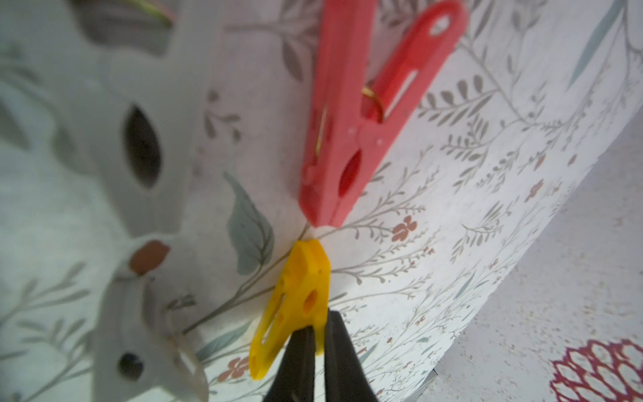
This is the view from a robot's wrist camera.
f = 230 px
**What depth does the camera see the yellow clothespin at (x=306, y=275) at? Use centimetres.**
6.8

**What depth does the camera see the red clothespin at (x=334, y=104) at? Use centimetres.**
4.5

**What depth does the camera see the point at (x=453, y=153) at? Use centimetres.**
9.1

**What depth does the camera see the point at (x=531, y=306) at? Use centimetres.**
29.3

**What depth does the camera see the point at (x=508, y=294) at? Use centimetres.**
31.4

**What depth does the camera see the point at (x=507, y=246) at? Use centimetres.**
20.0

